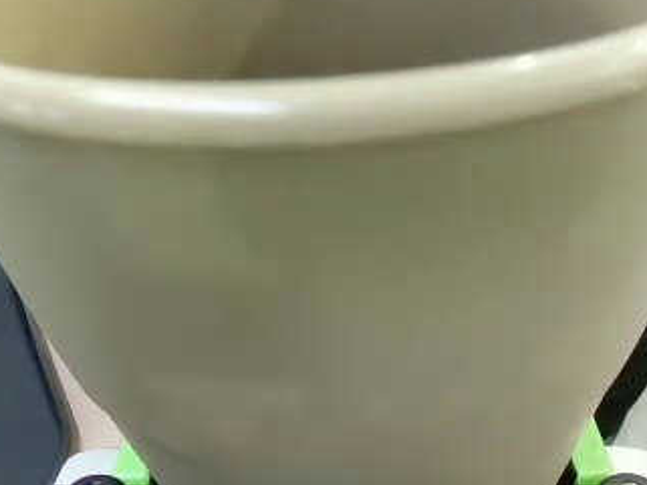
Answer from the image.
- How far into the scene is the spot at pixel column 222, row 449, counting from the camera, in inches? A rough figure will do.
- 3 in.
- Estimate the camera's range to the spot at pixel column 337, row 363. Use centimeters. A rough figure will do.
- 6 cm.
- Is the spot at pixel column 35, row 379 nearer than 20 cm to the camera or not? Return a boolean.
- False
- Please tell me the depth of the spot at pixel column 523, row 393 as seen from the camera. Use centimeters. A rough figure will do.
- 7 cm.
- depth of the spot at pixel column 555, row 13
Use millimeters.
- 97 mm.
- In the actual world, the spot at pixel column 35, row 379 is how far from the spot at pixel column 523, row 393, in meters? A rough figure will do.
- 0.54 m.
